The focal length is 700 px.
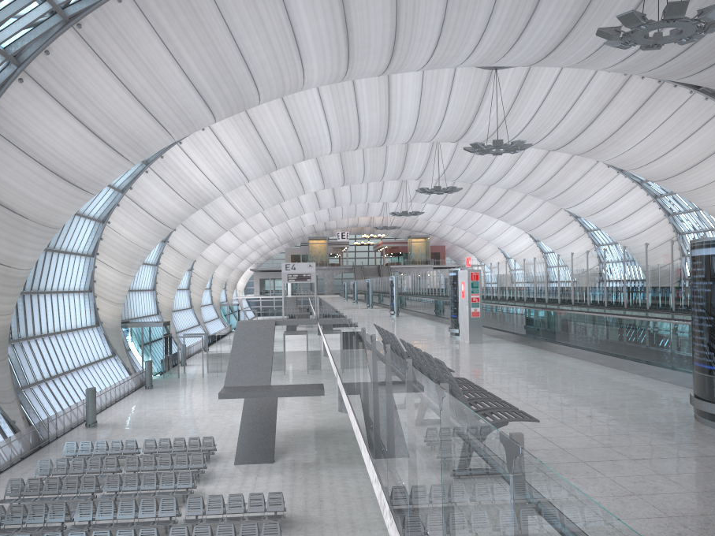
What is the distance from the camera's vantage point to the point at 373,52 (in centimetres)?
2948

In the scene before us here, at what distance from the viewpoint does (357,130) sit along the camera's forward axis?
4612 centimetres

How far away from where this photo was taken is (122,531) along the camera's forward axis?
16406 mm

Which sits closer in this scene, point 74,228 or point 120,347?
point 74,228

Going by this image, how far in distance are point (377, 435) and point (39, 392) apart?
3178 centimetres

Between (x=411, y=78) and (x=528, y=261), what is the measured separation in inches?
936

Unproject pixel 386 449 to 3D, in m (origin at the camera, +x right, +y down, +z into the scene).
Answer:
(0.20, 1.24, 4.76)

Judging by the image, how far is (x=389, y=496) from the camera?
4669 millimetres

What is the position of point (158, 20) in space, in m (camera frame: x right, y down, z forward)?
(-6.77, -8.43, 24.11)

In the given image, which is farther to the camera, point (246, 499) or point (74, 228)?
point (74, 228)

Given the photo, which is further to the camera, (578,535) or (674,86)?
(674,86)

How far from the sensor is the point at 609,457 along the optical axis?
5765mm

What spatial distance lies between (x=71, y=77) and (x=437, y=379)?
22.5m

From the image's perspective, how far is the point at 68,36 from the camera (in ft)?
76.5

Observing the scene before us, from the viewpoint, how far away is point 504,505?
191 cm

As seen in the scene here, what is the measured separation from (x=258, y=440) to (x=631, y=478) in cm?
2333

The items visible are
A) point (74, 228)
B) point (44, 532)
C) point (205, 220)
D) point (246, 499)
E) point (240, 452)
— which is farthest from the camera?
point (205, 220)

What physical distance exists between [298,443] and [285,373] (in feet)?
78.4

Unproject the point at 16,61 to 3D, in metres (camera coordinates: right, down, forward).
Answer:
(-11.04, -6.67, 22.93)

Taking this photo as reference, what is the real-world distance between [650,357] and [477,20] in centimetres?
2095

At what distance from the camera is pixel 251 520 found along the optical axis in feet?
59.6

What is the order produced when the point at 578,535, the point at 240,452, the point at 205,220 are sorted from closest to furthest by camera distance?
the point at 578,535 < the point at 240,452 < the point at 205,220

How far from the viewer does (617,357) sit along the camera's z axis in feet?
37.9
